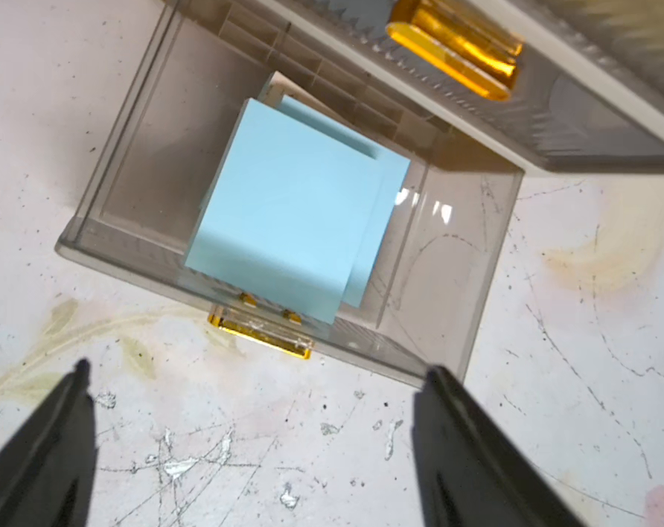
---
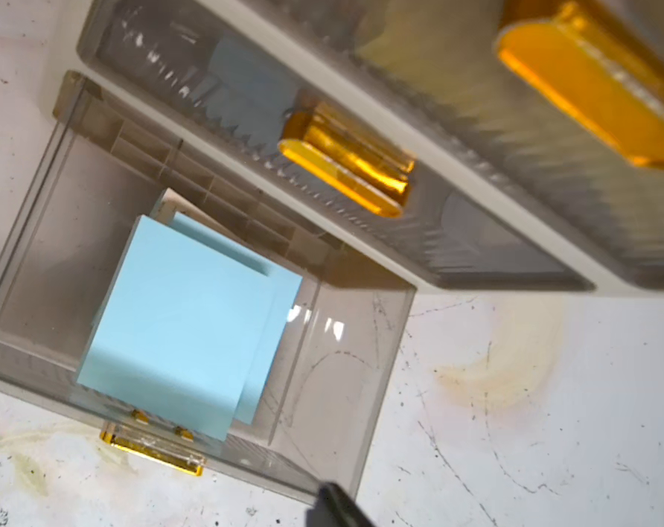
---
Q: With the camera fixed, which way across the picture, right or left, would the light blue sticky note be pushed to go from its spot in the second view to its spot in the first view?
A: right
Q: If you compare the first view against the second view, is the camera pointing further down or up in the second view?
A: up
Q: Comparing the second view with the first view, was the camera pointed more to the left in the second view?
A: no
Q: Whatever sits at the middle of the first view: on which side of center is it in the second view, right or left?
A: left
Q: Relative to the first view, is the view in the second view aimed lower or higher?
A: higher
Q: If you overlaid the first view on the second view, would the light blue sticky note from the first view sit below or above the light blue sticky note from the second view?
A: above
